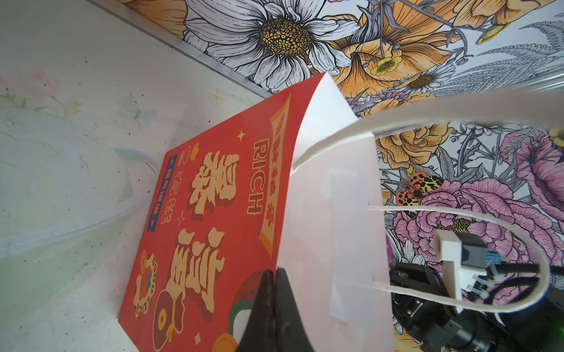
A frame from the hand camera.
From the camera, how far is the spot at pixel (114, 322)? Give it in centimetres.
Roughly 23.7 cm.
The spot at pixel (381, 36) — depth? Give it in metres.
Depth: 0.387 m.
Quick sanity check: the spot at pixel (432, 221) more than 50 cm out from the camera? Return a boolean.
true
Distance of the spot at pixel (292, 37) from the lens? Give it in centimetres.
38.1 cm, roughly.
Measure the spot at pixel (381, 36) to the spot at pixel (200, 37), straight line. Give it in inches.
Somewhere around 13.8 in.
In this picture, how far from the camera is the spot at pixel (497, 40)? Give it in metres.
Its depth is about 0.409 m.
